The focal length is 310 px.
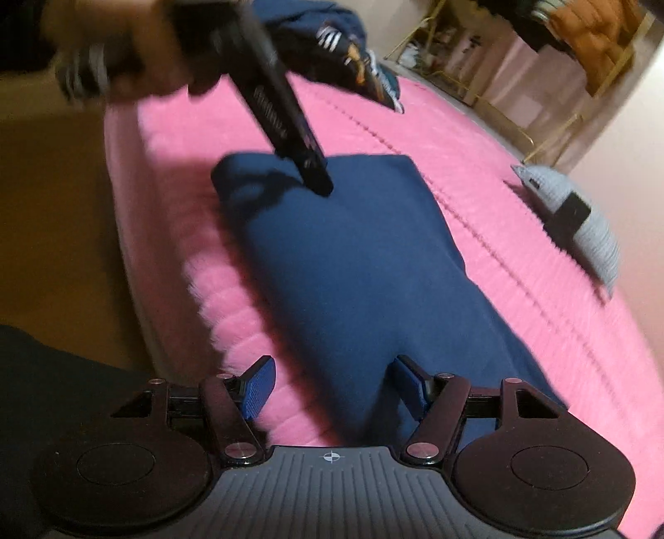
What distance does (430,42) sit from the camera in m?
1.807

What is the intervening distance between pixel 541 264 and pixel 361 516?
0.559 meters

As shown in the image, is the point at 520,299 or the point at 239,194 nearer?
the point at 239,194

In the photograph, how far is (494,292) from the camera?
0.308 metres

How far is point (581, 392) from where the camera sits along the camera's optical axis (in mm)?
282

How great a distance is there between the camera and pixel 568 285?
18.51 inches

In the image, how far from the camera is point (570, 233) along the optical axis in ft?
1.935

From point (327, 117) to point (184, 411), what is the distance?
1.486 feet

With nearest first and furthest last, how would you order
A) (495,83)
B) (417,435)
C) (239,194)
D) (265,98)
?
(417,435) → (265,98) → (239,194) → (495,83)

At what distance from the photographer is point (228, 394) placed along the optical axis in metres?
0.084

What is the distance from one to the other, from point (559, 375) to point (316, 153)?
0.349m

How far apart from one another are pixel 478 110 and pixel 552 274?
2.190 m

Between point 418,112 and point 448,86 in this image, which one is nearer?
point 418,112

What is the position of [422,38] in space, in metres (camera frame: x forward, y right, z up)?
(1.761, 0.762, 1.958)

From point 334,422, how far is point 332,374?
0.025 m

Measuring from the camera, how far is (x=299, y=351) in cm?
15.9

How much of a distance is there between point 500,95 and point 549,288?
7.617ft

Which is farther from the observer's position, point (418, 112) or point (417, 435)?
point (418, 112)

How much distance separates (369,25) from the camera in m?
1.555

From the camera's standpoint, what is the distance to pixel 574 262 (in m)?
0.602

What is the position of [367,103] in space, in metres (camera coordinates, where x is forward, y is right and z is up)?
(0.572, 0.090, 0.391)

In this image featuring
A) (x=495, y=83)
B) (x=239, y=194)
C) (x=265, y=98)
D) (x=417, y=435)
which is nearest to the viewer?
(x=417, y=435)

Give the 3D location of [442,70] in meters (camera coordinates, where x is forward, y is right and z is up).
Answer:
(2.016, 0.990, 1.847)
